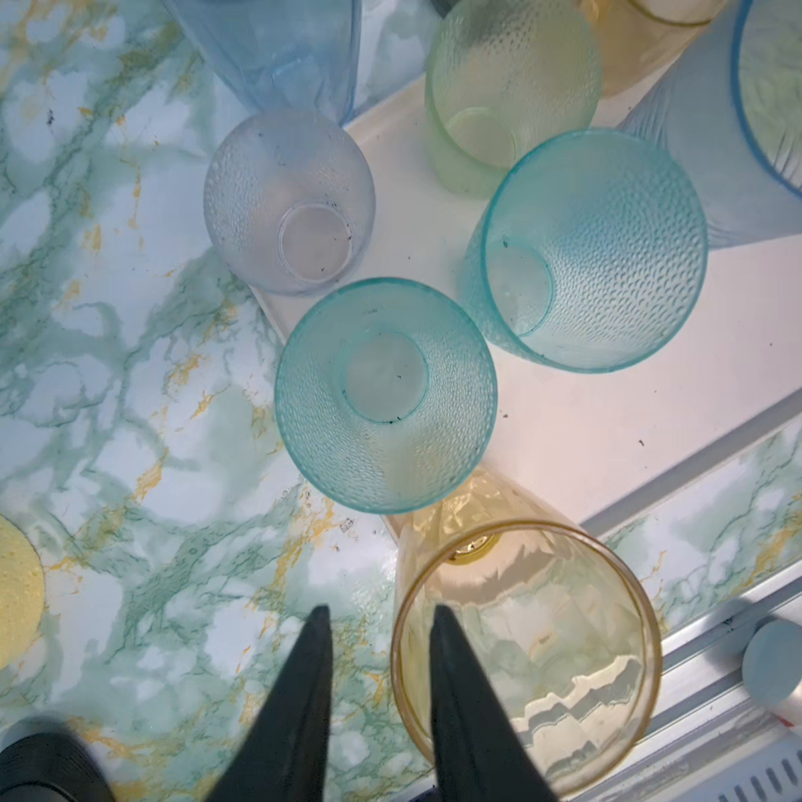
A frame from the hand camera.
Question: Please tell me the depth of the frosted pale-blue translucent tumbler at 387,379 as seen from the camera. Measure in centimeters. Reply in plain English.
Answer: 16.0 cm from the camera.

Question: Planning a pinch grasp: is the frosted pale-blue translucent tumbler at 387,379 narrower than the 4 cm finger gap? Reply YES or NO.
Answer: NO.

